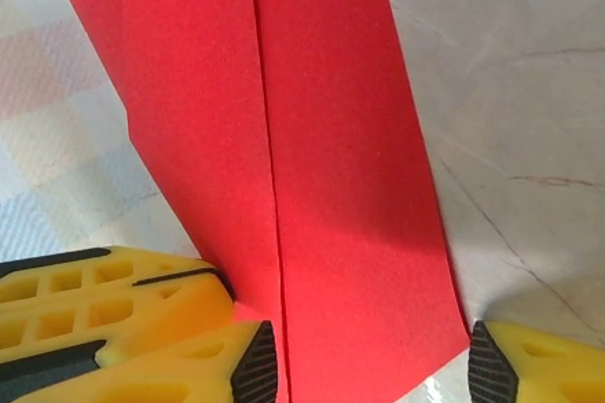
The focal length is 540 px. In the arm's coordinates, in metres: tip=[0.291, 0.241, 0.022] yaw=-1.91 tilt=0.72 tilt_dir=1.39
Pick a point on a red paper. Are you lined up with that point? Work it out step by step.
Red paper: pixel (365, 293)
Going straight down, the gripper lands at: (413, 306)
Error right in the image ≈ -0.011 m
Error up in the image ≈ -0.004 m
Image right, in the arm's axes = (cos(yaw), sin(yaw)) = (cos(-1.91), sin(-1.91)) = (-0.333, -0.943)
Image up, in the arm's axes = (-sin(yaw), cos(yaw)) = (0.943, -0.333)
Move = error right · image right + error up · image up = -0.011 · (-0.333, -0.943) + (-0.004) · (0.943, -0.333) = (0.000, 0.012) m
New position = tip + move = (0.291, 0.241) + (0.000, 0.012) = (0.291, 0.253) m
Distance to move = √(0.000² + 0.012²) = 0.012 m
Lined up (within 0.02 m)? 0.012 < 0.02, so yes
